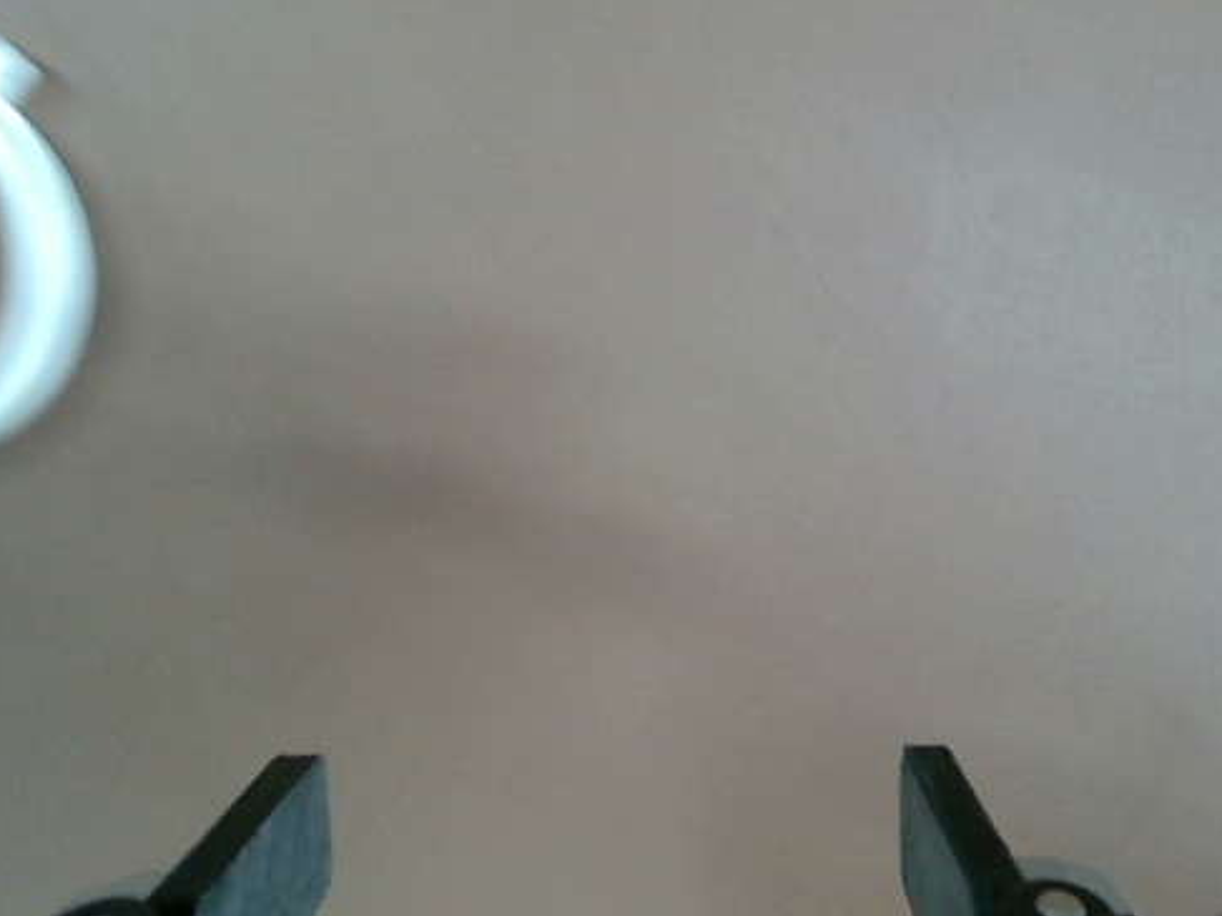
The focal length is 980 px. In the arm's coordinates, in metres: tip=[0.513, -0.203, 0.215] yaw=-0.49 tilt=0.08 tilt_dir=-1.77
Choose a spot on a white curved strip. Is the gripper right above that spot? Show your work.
White curved strip: at (33, 345)
Going straight down, the gripper lands at: (640, 465)
Gap right in the picture ≈ -0.226 m
Gap up in the picture ≈ 0.054 m
Picture right, in the arm's axes = (cos(yaw), sin(yaw)) = (cos(-0.49), sin(-0.49)) = (0.882, -0.471)
Picture up, in the arm's axes = (-sin(yaw), cos(yaw)) = (0.471, 0.882)
Move = gap right × picture right + gap up × picture up = -0.226 × (0.882, -0.471) + 0.054 × (0.471, 0.882) = (-0.174, 0.154) m
Goal = tip + move = (0.513, -0.203) + (-0.174, 0.154) = (0.339, -0.049) m
Length of the move = √((-0.174)² + 0.154²) = 0.232 m
Lined up (within 0.02 m)? 0.232 ≥ 0.02, so no
